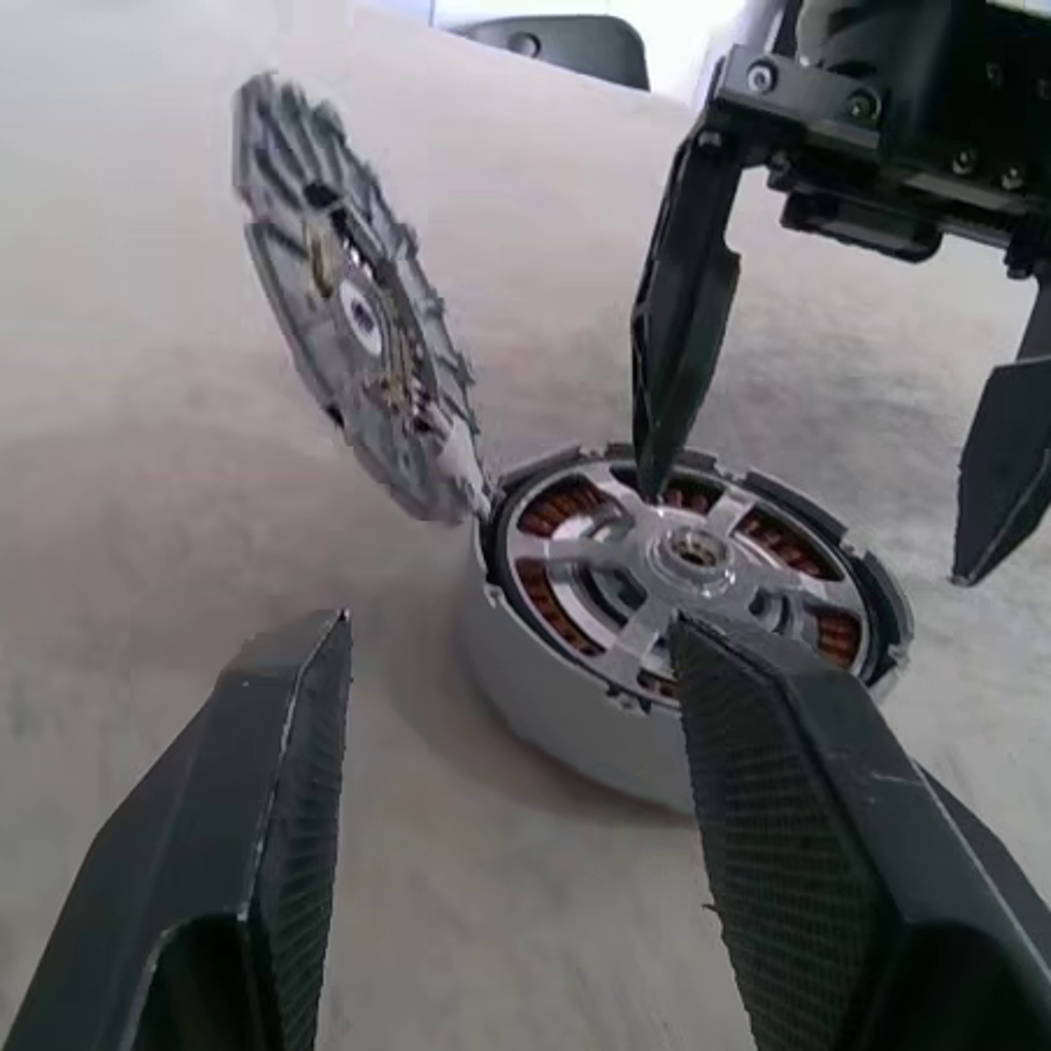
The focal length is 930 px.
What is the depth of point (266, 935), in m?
0.061
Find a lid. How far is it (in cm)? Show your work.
Pixel: (359, 308)
Opposite edges: (262, 75), (447, 522)
Size in pixels = sqrt((447 - 262)**2 + (522 - 75)**2) = 484 px
Real size ~ 8.1 cm
Distance = focal length * real size / size in pixels = 930 * 8.1 / 484 = 15.6 cm
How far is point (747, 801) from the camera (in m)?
0.080
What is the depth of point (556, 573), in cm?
17.5
